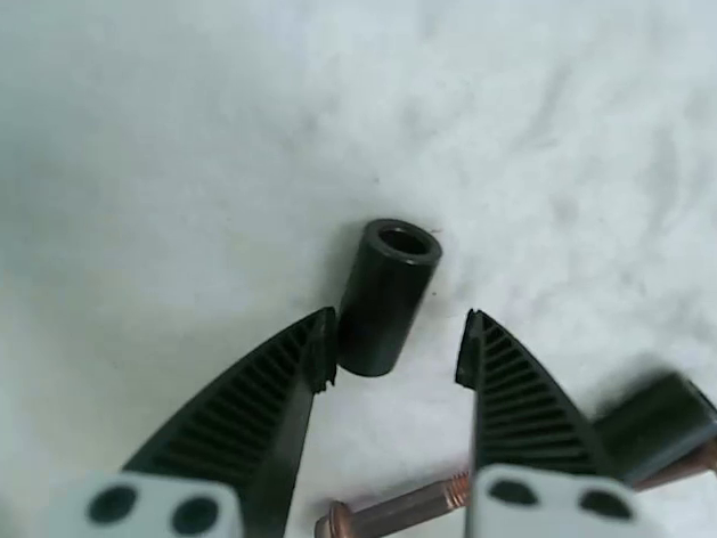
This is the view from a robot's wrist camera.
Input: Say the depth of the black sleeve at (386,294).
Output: Maybe 0.124 metres.
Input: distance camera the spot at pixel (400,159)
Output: I'd estimate 0.124 metres.
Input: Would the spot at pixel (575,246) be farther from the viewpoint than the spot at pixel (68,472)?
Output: no
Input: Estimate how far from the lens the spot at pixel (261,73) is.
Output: Depth: 0.115 metres.
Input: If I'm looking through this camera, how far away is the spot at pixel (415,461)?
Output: It's about 0.169 metres away.
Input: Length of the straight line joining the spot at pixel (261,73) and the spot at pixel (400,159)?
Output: It's about 0.037 metres.
